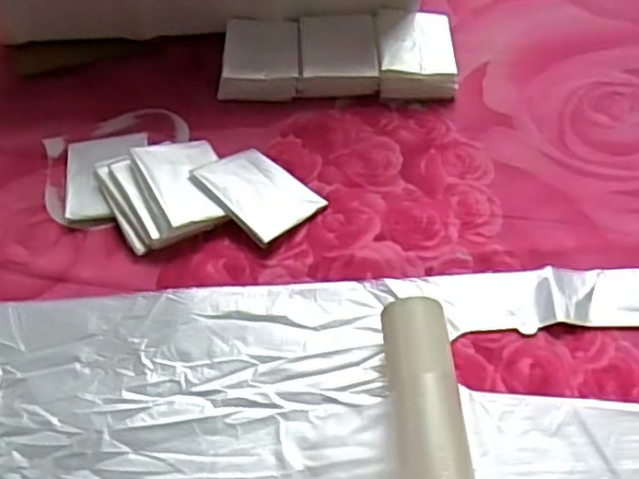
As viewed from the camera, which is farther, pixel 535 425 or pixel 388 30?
pixel 388 30

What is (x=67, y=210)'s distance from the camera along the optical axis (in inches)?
19.42

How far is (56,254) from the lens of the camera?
19.26 inches

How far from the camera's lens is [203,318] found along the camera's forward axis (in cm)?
44.4

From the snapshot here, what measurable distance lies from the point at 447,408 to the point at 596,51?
0.369 m

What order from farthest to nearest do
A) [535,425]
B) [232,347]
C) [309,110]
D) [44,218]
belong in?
[309,110] → [44,218] → [232,347] → [535,425]

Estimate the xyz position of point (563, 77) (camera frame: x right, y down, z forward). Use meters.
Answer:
(0.205, -0.136, 0.566)

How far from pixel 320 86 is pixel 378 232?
6.16 inches

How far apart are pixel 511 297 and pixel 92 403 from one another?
27.3 centimetres

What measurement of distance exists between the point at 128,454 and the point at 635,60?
0.501 metres

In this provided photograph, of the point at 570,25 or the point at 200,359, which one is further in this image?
the point at 570,25

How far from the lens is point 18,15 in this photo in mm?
582

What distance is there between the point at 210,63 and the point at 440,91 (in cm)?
19.7

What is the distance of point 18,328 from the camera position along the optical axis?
1.467 ft

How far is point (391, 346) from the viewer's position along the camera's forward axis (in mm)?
401

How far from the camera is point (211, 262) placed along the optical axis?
0.469m

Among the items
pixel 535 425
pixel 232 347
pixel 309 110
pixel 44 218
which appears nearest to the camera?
pixel 535 425

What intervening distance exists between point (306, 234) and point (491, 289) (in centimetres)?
13.3

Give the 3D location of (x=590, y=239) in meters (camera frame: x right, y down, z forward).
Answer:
(0.187, 0.000, 0.466)

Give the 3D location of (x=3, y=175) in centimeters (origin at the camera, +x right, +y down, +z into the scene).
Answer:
(-24.5, -5.0, 52.3)

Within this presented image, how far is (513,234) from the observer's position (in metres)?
0.473

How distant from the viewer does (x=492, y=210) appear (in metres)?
0.489

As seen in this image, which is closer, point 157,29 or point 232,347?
point 232,347
